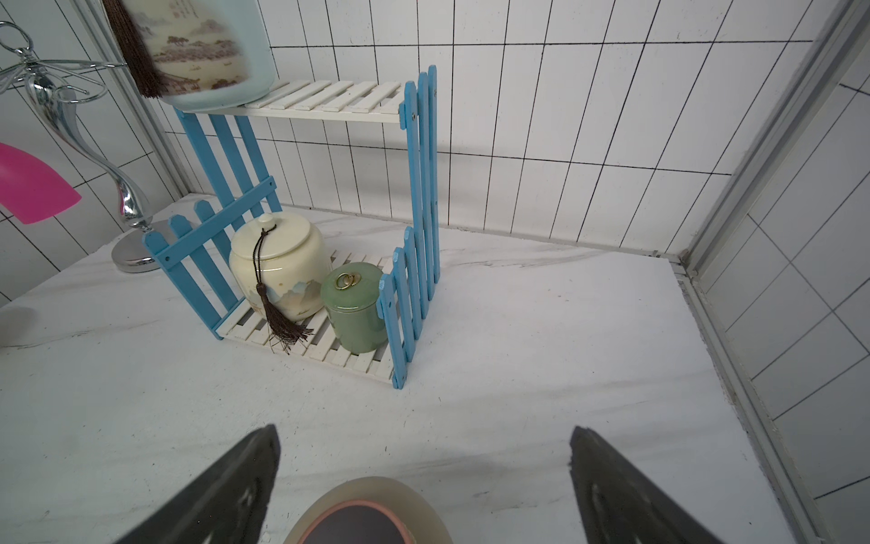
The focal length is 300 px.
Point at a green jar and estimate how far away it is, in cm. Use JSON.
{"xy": [349, 289], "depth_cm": 36.0}
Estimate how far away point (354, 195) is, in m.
0.713
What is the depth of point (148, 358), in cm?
43.4
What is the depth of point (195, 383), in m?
0.403
